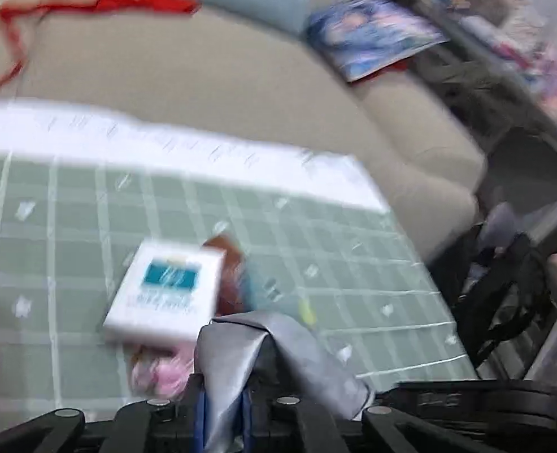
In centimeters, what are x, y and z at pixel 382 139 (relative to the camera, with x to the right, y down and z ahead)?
(23.4, -19.7, 91.3)

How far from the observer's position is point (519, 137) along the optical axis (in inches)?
76.97

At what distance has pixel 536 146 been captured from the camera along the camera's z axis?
1.874 meters

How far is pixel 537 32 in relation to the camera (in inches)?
59.02

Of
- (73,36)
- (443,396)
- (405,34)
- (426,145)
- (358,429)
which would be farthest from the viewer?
(405,34)

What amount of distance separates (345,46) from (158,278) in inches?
36.43

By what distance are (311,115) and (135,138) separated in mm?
391

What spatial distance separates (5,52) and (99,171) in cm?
29.9

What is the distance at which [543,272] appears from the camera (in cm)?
95.4

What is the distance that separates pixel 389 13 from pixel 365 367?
1029 millimetres

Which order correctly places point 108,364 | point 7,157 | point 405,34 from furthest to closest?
point 405,34, point 7,157, point 108,364

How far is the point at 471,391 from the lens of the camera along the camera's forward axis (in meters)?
0.156

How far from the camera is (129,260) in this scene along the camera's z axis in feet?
1.103

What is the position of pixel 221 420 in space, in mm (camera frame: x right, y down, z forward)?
(-15, 51, 103)

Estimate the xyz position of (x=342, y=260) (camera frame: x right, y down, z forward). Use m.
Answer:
(0.076, 0.039, 0.492)

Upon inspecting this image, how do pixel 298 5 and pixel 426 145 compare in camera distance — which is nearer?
pixel 426 145

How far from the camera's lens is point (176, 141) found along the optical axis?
49.3cm

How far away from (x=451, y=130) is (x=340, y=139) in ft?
1.371

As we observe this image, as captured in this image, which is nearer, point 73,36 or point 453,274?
point 73,36

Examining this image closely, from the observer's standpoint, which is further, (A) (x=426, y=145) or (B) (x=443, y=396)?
(A) (x=426, y=145)

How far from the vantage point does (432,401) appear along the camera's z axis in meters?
0.168

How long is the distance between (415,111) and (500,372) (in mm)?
860

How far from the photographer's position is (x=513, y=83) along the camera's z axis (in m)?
0.992
